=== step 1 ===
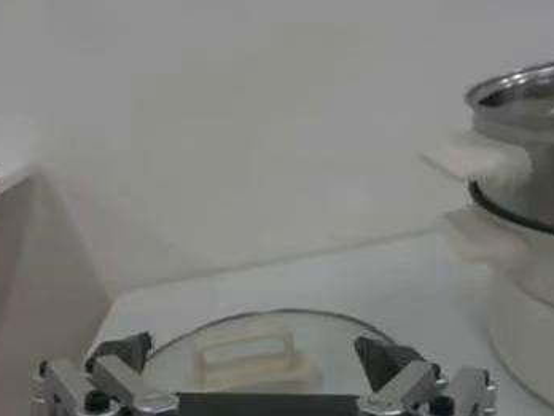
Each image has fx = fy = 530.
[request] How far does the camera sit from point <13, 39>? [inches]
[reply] 25.6 inches
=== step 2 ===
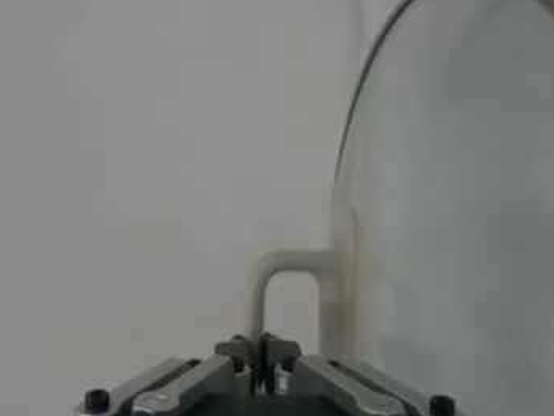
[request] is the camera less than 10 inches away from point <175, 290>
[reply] no
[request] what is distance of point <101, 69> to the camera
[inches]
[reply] 18.9 inches
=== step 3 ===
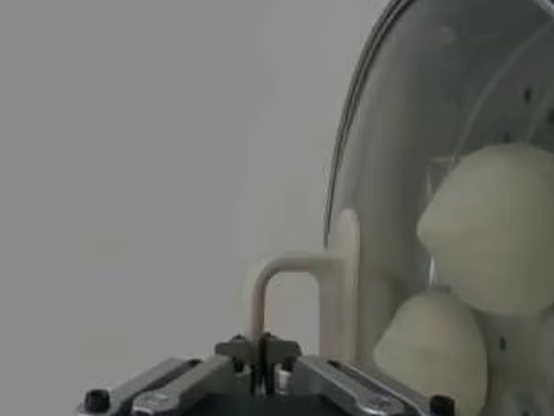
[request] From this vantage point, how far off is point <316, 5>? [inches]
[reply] 20.3 inches
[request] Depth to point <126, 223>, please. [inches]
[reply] 19.9 inches
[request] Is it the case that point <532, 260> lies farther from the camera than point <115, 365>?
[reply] no
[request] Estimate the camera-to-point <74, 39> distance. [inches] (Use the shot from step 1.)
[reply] 25.7 inches
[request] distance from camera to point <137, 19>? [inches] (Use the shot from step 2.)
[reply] 18.9 inches
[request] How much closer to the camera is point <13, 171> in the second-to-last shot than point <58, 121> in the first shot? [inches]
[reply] 7.9 inches
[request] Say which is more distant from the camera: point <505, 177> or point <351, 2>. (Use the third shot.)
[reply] point <351, 2>
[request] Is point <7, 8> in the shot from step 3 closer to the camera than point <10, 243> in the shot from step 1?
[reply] yes
